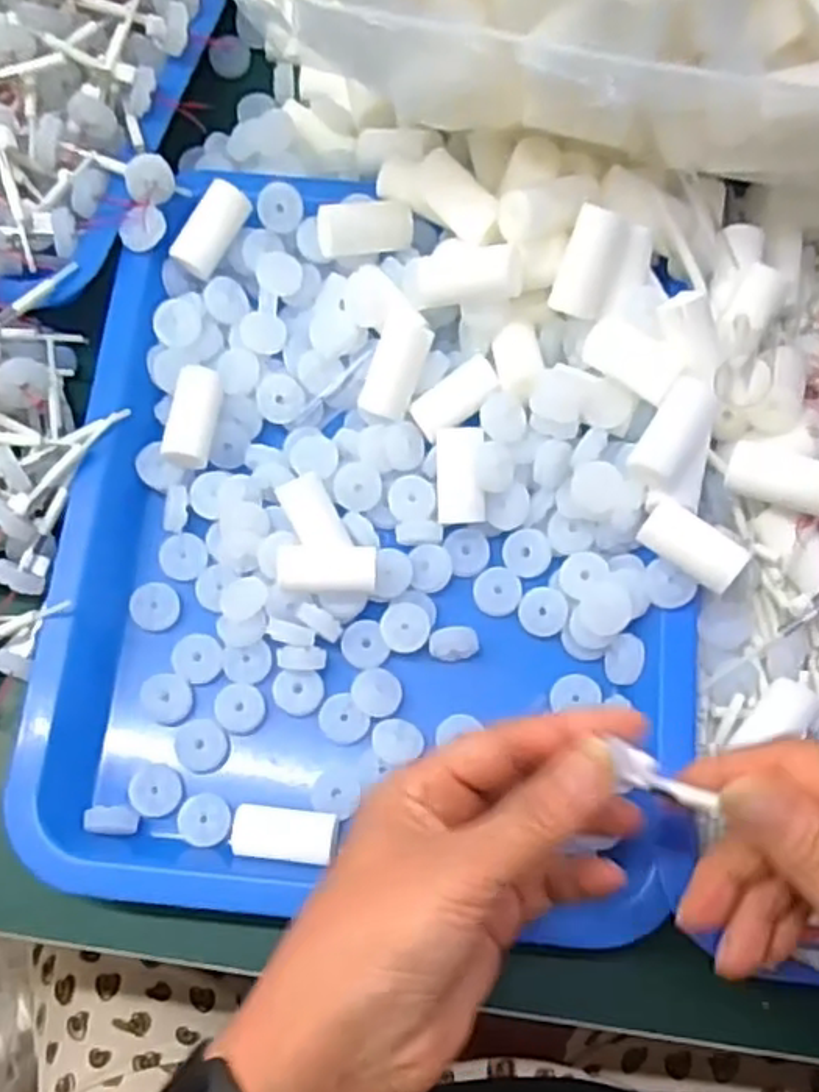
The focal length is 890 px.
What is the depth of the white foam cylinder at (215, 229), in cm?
40.4
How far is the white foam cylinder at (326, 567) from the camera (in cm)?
36.6
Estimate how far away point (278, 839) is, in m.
0.349
